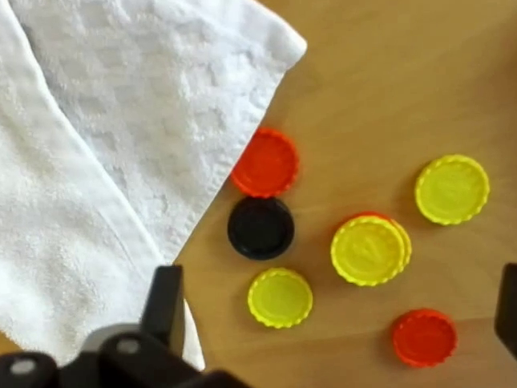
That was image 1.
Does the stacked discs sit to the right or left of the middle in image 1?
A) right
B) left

A)

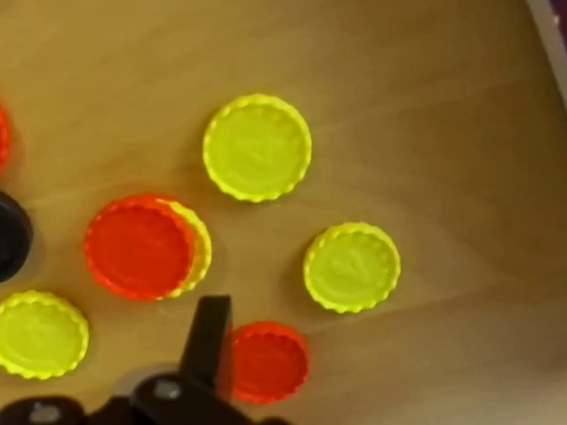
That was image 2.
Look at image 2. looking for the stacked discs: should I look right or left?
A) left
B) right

A)

